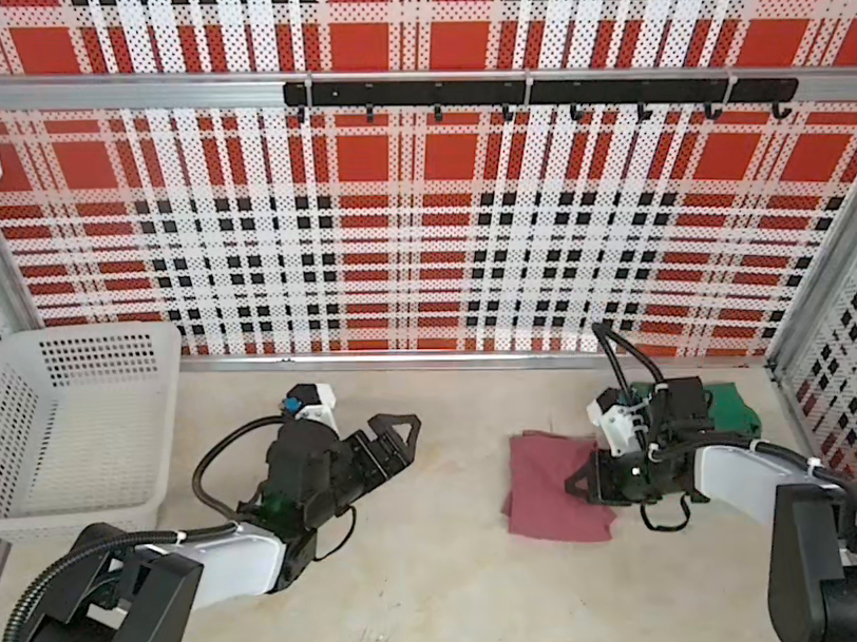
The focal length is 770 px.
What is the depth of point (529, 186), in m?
1.051
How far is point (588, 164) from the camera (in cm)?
102.0
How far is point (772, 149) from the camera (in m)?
0.996
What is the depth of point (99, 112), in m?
0.949
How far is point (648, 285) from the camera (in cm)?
118.5
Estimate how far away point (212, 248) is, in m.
1.126
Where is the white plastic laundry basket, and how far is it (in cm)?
(73, 426), 115.9 cm
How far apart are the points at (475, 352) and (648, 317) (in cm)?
28.0
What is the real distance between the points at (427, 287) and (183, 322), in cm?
39.4
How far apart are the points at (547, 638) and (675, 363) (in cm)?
56.4
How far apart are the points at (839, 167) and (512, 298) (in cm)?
46.8
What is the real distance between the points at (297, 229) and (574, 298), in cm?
44.7
